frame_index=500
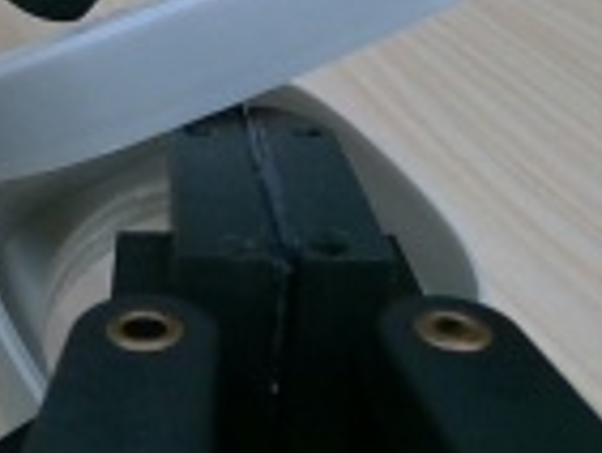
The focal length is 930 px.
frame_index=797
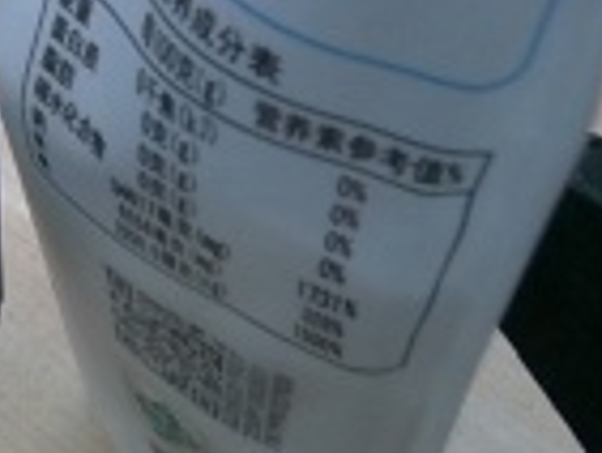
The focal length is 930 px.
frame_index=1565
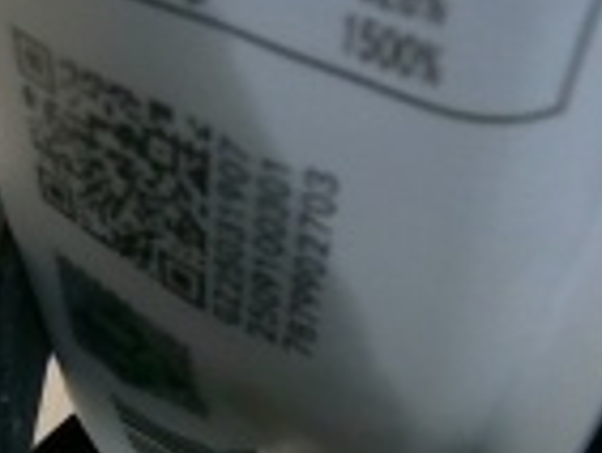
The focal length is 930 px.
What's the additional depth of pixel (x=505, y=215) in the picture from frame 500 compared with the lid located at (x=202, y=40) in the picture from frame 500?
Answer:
My estimate is 8.2 inches.
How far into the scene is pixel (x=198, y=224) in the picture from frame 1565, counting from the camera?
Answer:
The depth is 2.7 inches.
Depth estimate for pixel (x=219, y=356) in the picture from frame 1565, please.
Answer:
3.1 inches or so.
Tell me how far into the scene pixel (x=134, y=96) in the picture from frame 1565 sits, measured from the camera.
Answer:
The camera is 2.4 inches from pixel (x=134, y=96) in the picture from frame 1565.
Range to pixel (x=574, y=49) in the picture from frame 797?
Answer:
Maybe 1.7 inches.
